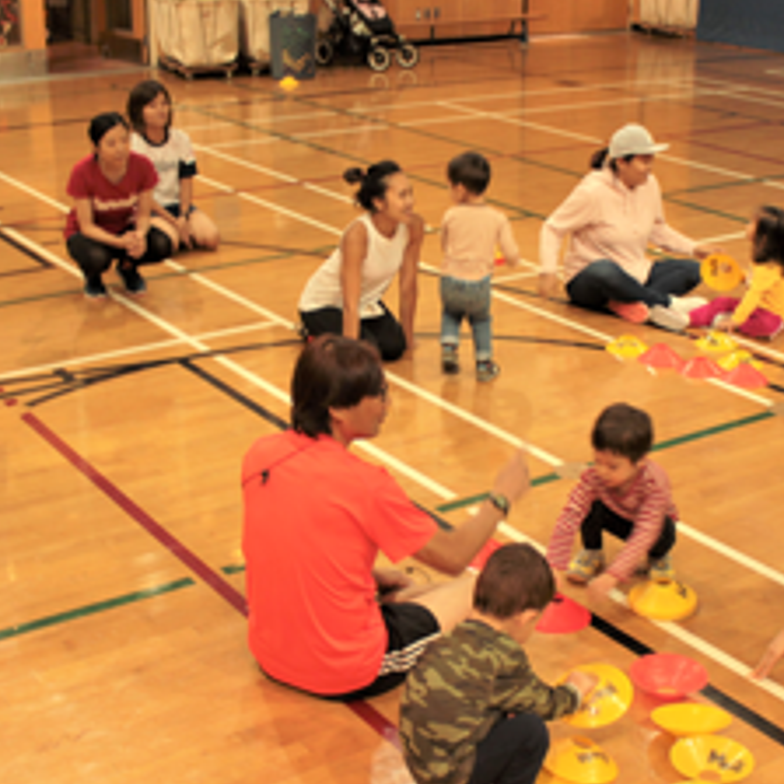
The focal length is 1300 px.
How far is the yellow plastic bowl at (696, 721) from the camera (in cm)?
347.9
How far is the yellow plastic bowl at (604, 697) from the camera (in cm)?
353.9
